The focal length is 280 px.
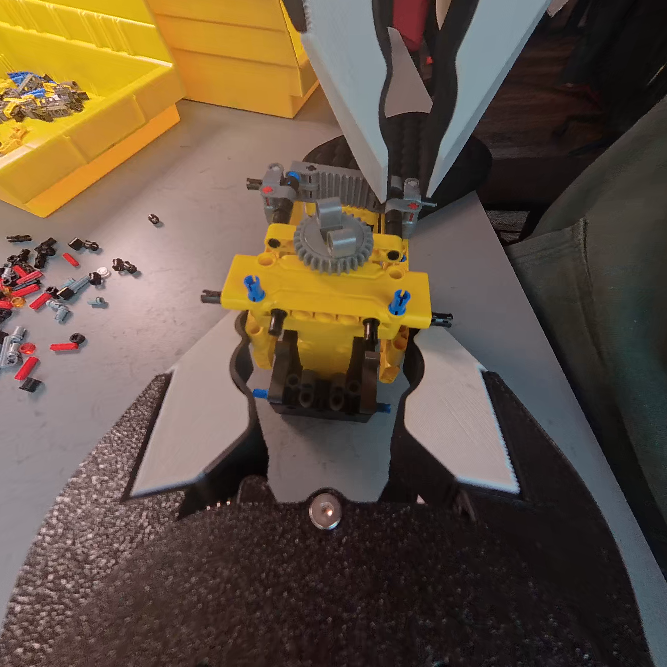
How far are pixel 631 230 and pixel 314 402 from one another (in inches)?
8.81

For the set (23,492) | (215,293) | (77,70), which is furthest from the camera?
(77,70)

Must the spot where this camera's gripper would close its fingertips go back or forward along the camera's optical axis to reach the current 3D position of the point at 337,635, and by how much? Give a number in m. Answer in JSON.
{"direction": "back", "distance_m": 0.114}

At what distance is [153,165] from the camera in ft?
0.959

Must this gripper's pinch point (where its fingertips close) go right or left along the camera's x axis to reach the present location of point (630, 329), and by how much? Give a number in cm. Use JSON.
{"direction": "right", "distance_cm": 17.1}

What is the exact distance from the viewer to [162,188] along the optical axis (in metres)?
0.275

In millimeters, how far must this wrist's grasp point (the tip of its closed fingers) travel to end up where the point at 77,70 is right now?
472

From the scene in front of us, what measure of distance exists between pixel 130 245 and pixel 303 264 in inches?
8.55

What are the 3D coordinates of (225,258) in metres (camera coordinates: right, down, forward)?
(-0.090, -0.063, 0.234)

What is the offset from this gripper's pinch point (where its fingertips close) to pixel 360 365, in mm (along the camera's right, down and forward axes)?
(13, 30, -15)

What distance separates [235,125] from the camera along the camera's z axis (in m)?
0.329

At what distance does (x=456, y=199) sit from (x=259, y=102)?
0.256 metres

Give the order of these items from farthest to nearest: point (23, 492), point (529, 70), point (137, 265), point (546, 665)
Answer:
point (529, 70), point (137, 265), point (23, 492), point (546, 665)

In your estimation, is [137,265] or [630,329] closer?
[630,329]

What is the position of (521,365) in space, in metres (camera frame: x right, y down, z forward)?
(0.127, 0.021, 0.188)

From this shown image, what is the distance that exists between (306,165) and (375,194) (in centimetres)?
3.8

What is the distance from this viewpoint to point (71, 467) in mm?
160

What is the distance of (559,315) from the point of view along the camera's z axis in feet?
0.667

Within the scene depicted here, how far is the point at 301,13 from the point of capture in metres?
0.075

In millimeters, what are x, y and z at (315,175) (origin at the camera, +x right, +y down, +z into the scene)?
(-9, -75, 132)

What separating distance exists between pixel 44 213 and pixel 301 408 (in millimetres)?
302

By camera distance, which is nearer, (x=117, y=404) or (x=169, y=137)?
(x=117, y=404)

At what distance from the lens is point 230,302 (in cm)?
9.7

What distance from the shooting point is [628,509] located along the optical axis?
5.87 inches

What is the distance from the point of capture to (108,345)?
196 millimetres

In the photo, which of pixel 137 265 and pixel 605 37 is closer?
pixel 137 265

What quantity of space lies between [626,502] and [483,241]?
0.194 metres
